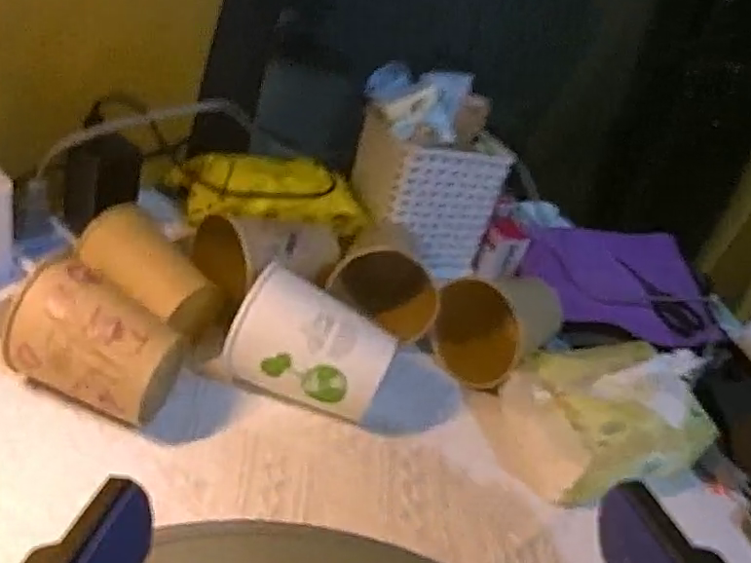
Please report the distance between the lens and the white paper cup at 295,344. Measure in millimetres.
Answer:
312 millimetres
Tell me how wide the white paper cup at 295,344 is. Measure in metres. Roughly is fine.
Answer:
0.08 metres
